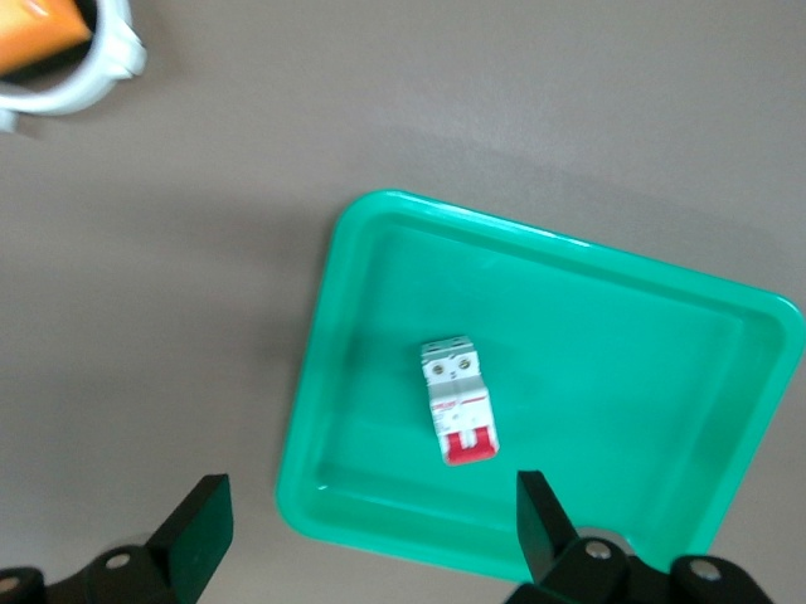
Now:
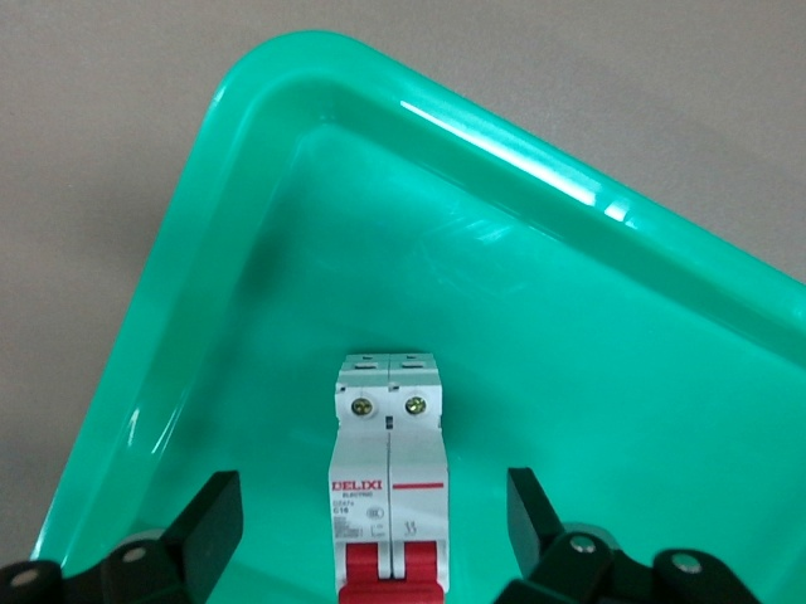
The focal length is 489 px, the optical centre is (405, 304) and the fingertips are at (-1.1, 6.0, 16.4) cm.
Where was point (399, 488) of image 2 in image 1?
[464, 403]
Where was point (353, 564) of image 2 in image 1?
[450, 443]
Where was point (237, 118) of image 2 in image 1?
[347, 242]
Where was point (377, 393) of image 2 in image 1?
[443, 361]
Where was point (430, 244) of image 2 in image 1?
[455, 276]
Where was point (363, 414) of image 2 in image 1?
[439, 373]
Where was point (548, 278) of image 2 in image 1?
[524, 281]
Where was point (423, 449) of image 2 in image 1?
[472, 384]
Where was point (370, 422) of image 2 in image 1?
[443, 376]
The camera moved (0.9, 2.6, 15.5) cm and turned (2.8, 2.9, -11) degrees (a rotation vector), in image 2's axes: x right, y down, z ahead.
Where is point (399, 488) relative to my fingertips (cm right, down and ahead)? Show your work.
In image 1: (464, 403)
Lens distortion: small
Without the rotation = (464, 403) rotated by (-2.8, -2.9, 11) degrees = (417, 435)
Parallax in y = 435 - 488 = -53 px
Pixels from centre = 435 - 304 = 131 px
Depth = (focal length * move down - pixels from centre * move ahead) / parallax = (489 * 2.6 - 131 * 15.5) / (-53) = (1271.4 - 2030.5) / (-53) = -759.1 / (-53) = 14.3 cm
Right of the camera = (x - centre x) * depth / focal length = (399 - 405) * 14.3 / 489 = -0.2 cm
Down from the camera = (y - centre y) * depth / focal length = (488 - 304) * 14.3 / 489 = 5.4 cm
From the fingertips = (right, down, depth) - fingertips = (-0.2, 5.4, 14.3) - (-1.1, 6.0, 16.4) = (0.9, -0.6, -2.1) cm
Between the fingers? yes
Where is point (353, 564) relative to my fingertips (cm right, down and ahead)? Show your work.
In image 1: (450, 443)
Lens distortion: small
Without the rotation = (450, 443) rotated by (-2.8, -2.9, 11) degrees = (396, 473)
Parallax in y = 473 - 564 = -91 px
Pixels from centre = 473 - 304 = 169 px
Depth = (focal length * move down - pixels from centre * move ahead) / parallax = (489 * 2.6 - 169 * 15.5) / (-91) = (1271.4 - 2619.5) / (-91) = -1348.1 / (-91) = 14.8 cm
Right of the camera = (x - centre x) * depth / focal length = (353 - 405) * 14.8 / 489 = -1.6 cm
Down from the camera = (y - centre y) * depth / focal length = (564 - 304) * 14.8 / 489 = 7.9 cm
From the fingertips = (right, down, depth) - fingertips = (-1.6, 7.9, 14.8) - (-1.1, 6.0, 16.4) = (-0.5, 1.9, -1.6) cm
Between the fingers? maybe
